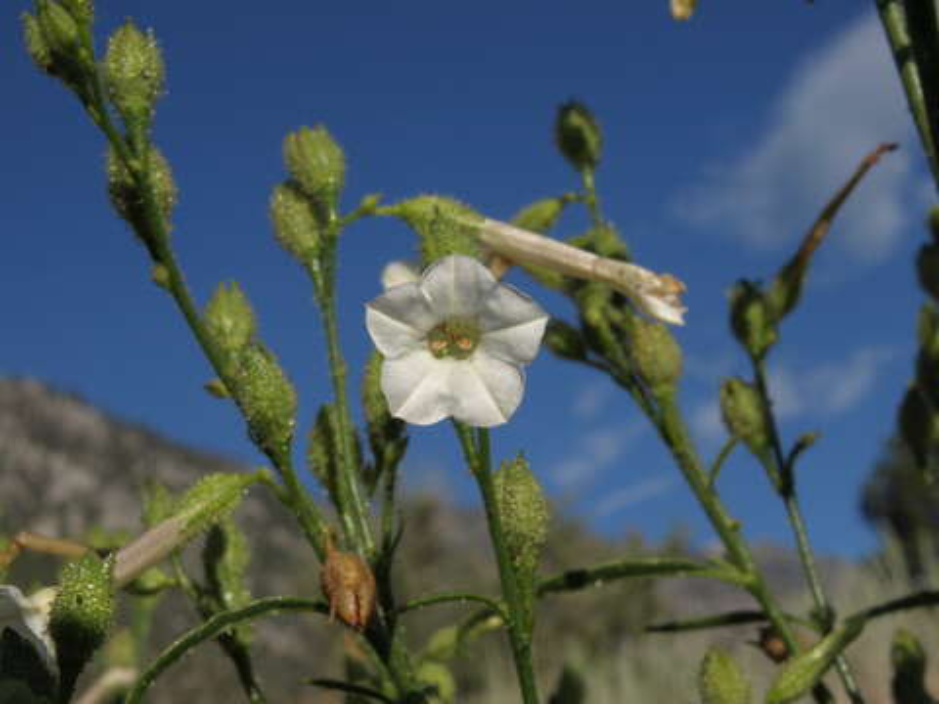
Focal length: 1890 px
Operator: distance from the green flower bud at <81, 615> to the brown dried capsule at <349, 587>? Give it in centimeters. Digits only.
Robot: 2.6
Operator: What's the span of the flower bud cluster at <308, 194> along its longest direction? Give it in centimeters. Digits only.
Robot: 1.7
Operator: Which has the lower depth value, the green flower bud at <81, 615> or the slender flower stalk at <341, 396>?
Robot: green flower bud
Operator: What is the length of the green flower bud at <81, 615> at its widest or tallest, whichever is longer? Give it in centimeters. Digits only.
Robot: 1.3
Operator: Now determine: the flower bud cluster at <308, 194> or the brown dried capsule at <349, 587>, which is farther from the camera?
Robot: flower bud cluster
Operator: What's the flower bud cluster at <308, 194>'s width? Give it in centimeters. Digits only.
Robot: 0.8
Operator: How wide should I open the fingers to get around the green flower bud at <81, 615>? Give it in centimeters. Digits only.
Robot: 0.6
